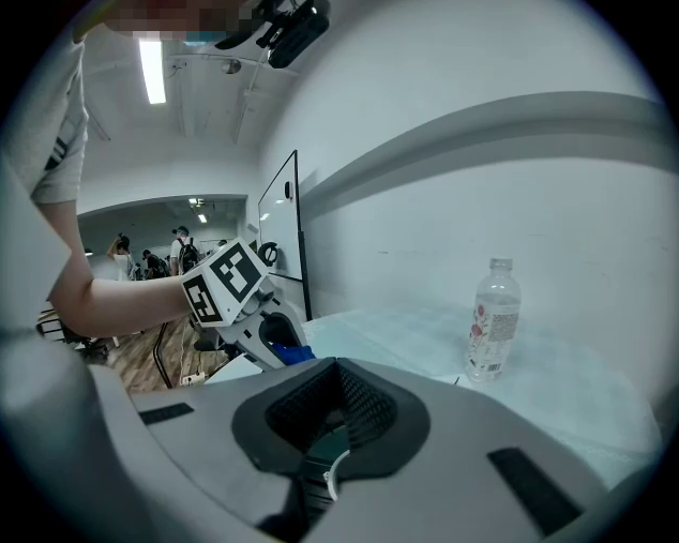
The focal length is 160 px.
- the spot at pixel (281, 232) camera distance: 1.261 m.
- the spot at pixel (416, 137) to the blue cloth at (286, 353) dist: 0.864 m.
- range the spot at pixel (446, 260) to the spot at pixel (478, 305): 0.455 m.
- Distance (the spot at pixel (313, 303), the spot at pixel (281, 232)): 0.795 m.
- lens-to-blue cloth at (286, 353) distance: 0.207 m.
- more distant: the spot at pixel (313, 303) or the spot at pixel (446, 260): The spot at pixel (313, 303).
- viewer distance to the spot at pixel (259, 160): 2.401 m.
